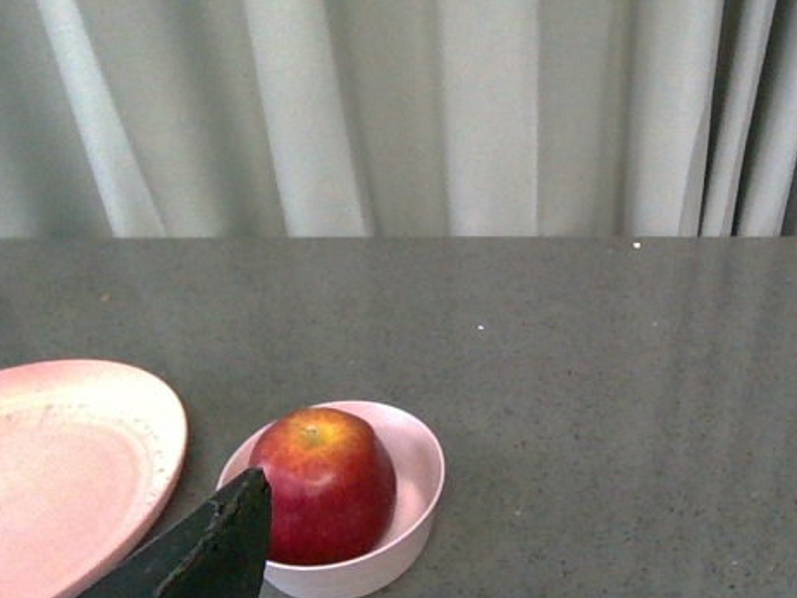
Is the apple further left than the gripper is?
(A) Yes
(B) No
-> A
Relative to the hand, does the bowl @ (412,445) fall on the left or right?
(A) right
(B) left
-> B
